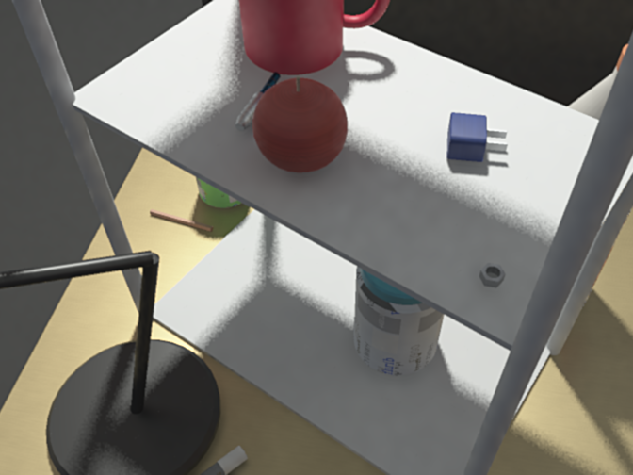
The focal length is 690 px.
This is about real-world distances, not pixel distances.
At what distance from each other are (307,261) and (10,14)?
187.9 centimetres

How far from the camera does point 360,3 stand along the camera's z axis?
102.3 centimetres

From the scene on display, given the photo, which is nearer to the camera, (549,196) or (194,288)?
(549,196)

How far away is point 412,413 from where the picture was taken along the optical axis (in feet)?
2.173

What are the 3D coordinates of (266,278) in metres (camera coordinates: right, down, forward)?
(-0.056, 0.046, 0.770)

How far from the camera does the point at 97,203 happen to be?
1.969ft

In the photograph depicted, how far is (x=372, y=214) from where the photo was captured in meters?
0.445

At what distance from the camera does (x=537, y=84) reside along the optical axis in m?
1.063

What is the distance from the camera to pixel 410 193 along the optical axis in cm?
45.6

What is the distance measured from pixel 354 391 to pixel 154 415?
0.631ft

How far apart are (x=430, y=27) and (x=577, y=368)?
57.0 cm

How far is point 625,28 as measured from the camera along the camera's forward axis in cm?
96.0

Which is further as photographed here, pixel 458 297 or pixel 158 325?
pixel 158 325

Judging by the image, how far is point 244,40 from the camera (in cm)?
54.8

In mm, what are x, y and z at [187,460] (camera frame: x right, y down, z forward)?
(-116, 201, 628)

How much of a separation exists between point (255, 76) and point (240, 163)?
96 millimetres
